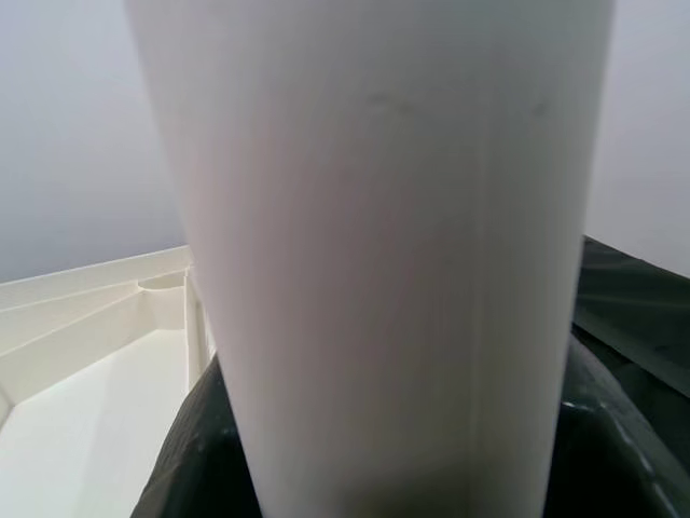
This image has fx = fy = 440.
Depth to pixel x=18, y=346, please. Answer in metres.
0.251 metres

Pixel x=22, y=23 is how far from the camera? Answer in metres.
0.338 metres

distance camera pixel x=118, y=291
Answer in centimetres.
29.3 centimetres

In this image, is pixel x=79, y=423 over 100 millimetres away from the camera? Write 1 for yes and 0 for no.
1

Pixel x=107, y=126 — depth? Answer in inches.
15.1 inches

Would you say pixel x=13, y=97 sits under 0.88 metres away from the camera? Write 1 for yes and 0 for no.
1

